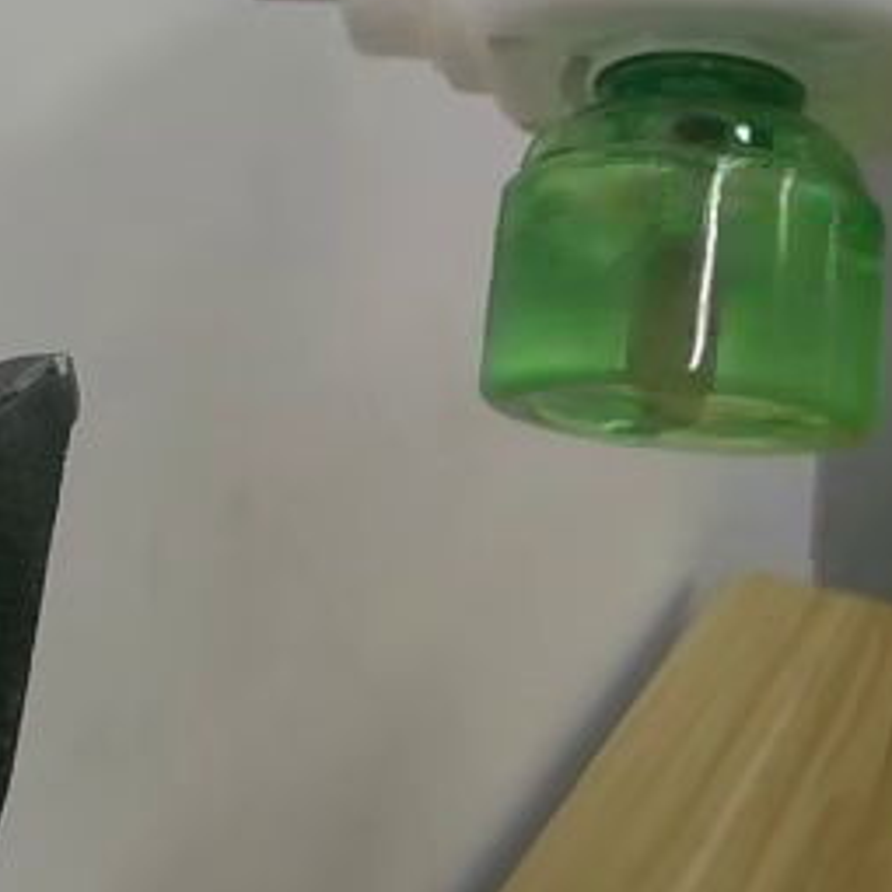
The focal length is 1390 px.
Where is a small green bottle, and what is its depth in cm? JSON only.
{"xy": [690, 229], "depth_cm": 12.5}
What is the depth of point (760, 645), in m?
0.539
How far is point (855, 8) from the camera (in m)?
0.122
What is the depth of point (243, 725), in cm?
32.9
